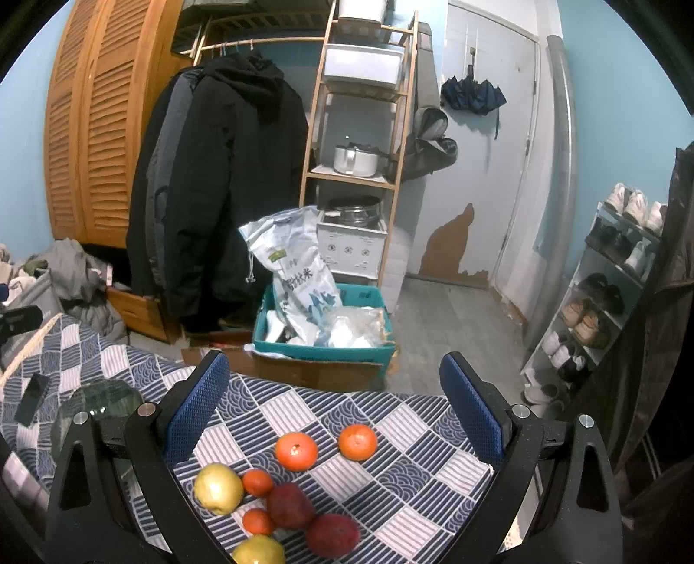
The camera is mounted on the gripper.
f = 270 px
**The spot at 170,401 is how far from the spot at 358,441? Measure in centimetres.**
Around 36.2 centimetres, point to point.

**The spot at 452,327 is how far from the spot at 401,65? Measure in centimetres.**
Around 124.8 centimetres, point to point.

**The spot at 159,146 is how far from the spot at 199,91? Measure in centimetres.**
Around 18.0 centimetres, point to point.

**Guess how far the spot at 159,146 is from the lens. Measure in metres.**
Depth: 0.532 metres.

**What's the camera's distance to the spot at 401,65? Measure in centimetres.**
It's about 55.3 centimetres away.

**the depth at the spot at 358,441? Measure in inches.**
14.0 inches from the camera.

